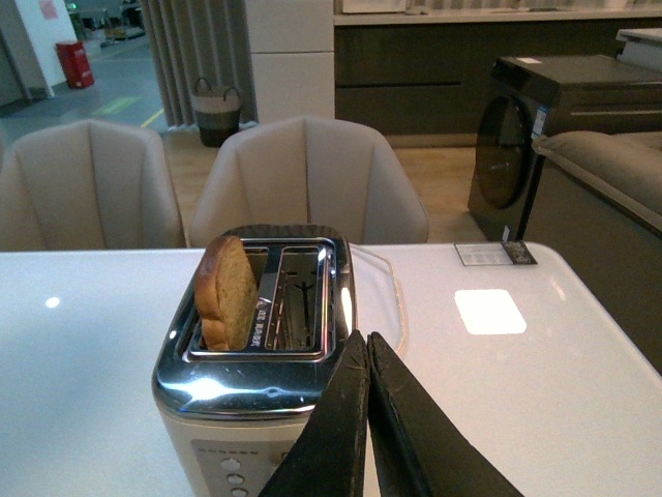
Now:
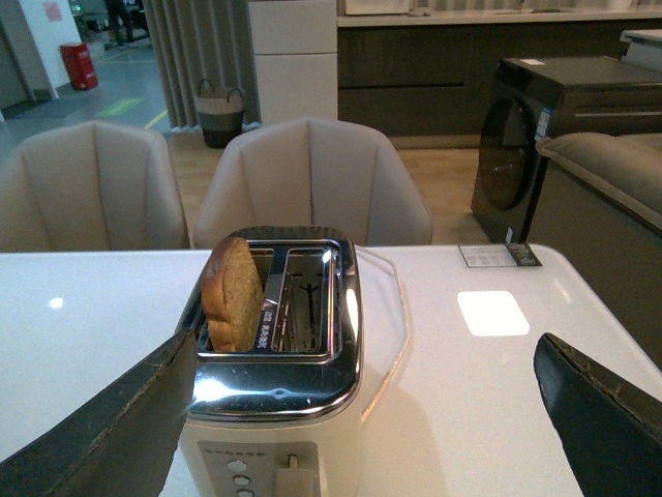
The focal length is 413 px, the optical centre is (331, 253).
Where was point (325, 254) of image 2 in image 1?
[320, 252]
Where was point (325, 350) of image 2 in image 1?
[319, 348]
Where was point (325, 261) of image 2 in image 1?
[319, 259]
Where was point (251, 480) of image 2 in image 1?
[245, 479]
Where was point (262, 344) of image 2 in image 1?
[255, 342]
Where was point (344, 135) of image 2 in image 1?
[341, 133]
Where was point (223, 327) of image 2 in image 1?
[217, 326]
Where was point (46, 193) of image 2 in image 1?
[41, 191]
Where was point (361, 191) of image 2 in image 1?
[357, 189]
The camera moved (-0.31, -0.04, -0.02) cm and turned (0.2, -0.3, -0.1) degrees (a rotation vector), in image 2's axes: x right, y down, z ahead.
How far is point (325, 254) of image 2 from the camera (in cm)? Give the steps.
Match in image 1: (320, 252)
Lens distortion: small
Corrected for the turn = (320, 252) rotated by (-0.2, 0.3, 0.1) degrees = (322, 253)
Shift in x = 322 - 325 = -3 px, too small to triangulate
Estimated depth: about 42.4 cm
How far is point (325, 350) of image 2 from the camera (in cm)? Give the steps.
Match in image 1: (319, 348)
Lens distortion: small
Corrected for the turn = (319, 348) rotated by (-0.2, 0.3, 0.1) degrees = (321, 349)
Shift in x = 321 - 325 = -4 px, too small to triangulate
Estimated depth: about 30.2 cm
